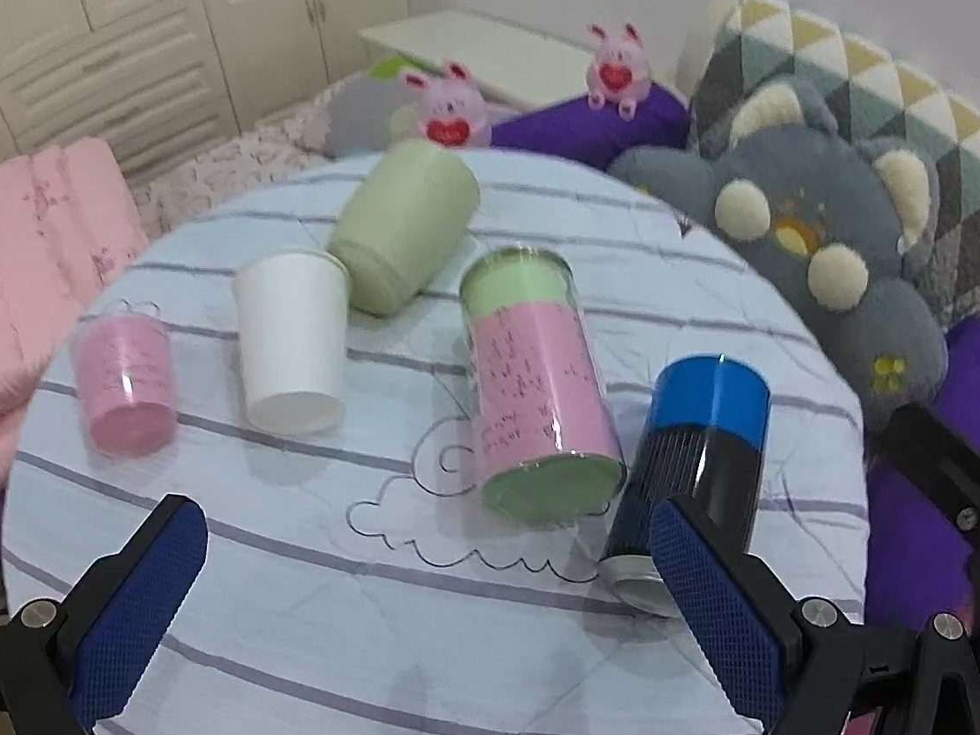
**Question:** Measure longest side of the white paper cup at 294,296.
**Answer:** 10.1 centimeters.

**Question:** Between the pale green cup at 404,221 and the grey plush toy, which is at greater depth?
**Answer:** The grey plush toy.

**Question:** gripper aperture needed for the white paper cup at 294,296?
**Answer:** 5.7 centimeters.

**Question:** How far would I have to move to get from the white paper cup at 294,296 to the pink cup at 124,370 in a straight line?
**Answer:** 10.9 centimeters.

